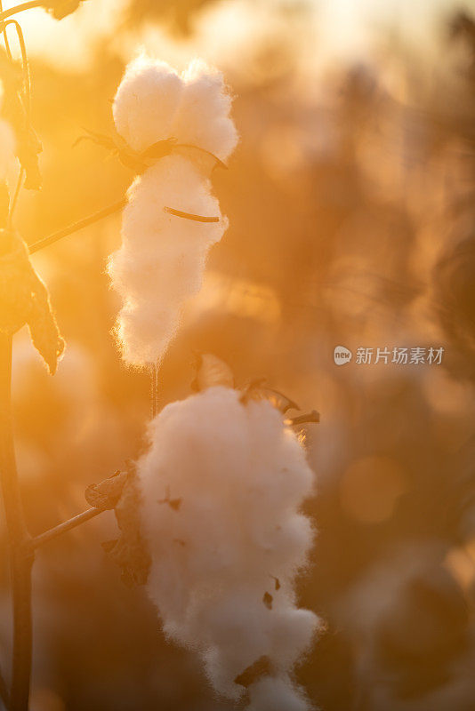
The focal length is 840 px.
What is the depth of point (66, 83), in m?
0.375
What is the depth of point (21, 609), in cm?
30.5
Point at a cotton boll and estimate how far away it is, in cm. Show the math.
Location: (162, 187)
Opposite edges: (146, 363), (194, 64)
Apparent size = √((194 − 146)² + (363 − 64)²) = 303 px
Actual size ≈ 10.8 cm
Depth = focal length × actual size / apparent size = 840 × 10.8 / 303 = 29.9 cm
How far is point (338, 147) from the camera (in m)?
0.387
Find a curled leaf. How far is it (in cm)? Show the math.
Location: (129, 536)
Opposite edges: (130, 469), (132, 587)
Apparent size = √((132 − 130)² + (587 − 469)²) = 118 px
Actual size ≈ 3.8 cm
Depth = focal length × actual size / apparent size = 840 × 3.8 / 118 = 27.1 cm
